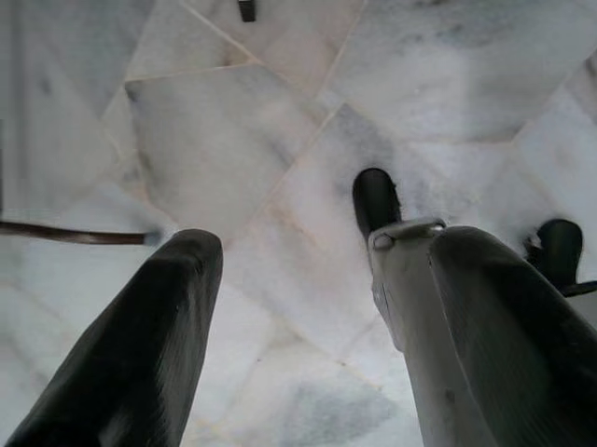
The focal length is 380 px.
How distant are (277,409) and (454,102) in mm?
600

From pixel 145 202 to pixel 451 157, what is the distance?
0.52 m

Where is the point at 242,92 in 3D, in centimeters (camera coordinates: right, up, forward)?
(-9.8, 21.4, 62.0)

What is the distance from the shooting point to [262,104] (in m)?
0.62

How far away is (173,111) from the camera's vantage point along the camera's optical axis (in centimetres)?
63.4

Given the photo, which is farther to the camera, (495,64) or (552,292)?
(495,64)

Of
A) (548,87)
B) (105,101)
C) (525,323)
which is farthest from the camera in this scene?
(105,101)

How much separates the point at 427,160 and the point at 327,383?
16.28 inches

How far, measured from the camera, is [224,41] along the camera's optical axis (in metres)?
0.61

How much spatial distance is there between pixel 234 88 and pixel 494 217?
1.534ft

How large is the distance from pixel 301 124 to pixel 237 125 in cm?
10.6

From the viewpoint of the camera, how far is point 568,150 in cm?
58.8

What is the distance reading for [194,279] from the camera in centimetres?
7.7

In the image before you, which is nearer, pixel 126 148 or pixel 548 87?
pixel 548 87

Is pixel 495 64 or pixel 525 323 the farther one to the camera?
pixel 495 64

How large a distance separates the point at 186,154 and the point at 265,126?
0.14m

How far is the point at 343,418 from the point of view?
0.67 metres

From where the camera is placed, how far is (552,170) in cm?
59.3

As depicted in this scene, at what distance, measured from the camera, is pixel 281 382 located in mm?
675

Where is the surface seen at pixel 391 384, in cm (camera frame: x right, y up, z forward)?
(15.0, -27.5, 65.3)

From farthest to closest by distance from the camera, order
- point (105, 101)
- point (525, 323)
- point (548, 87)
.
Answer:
point (105, 101)
point (548, 87)
point (525, 323)

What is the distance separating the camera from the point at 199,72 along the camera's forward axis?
622 mm

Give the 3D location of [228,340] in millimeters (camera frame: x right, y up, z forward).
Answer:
(-133, -206, 675)
